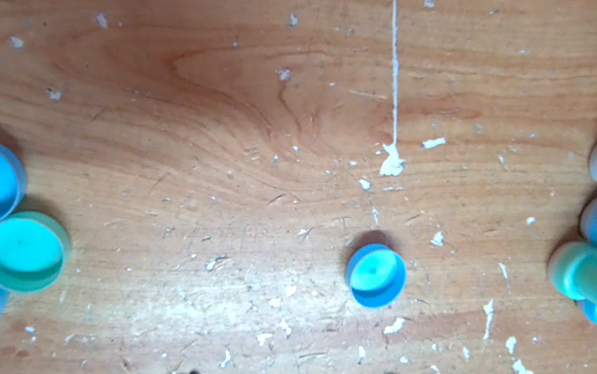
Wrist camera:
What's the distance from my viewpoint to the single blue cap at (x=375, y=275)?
6.9in
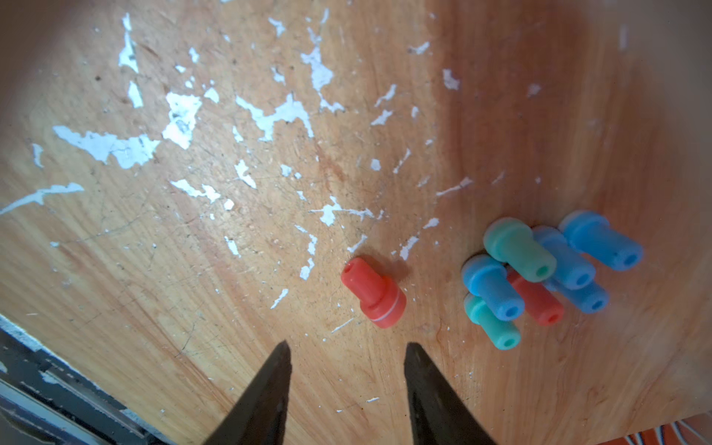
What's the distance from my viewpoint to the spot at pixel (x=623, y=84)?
5.0in
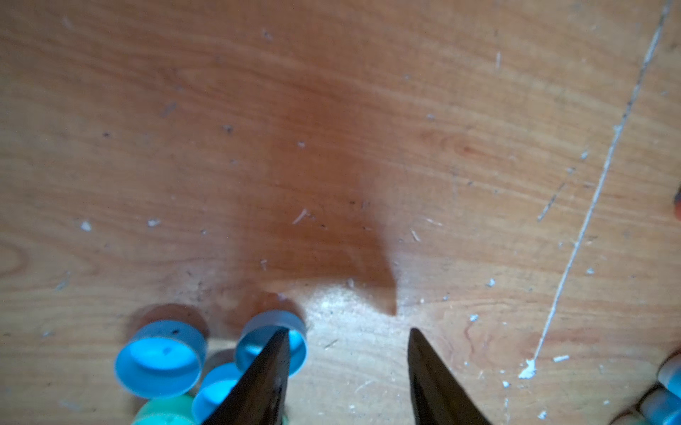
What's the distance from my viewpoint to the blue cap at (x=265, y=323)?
3.4in
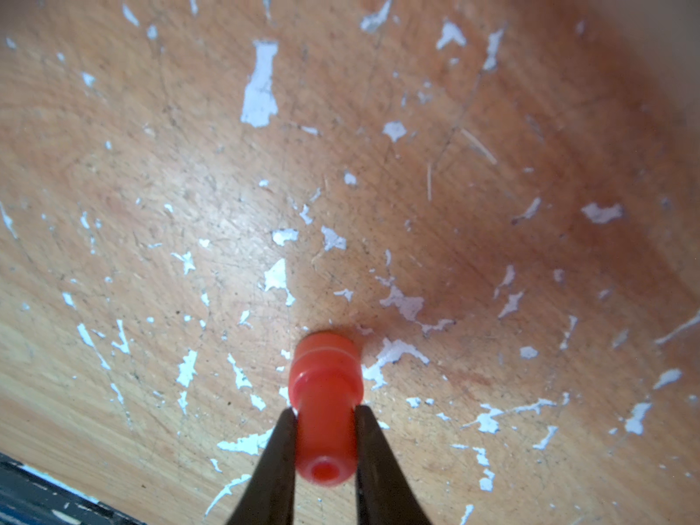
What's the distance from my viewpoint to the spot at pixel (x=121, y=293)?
4.1in
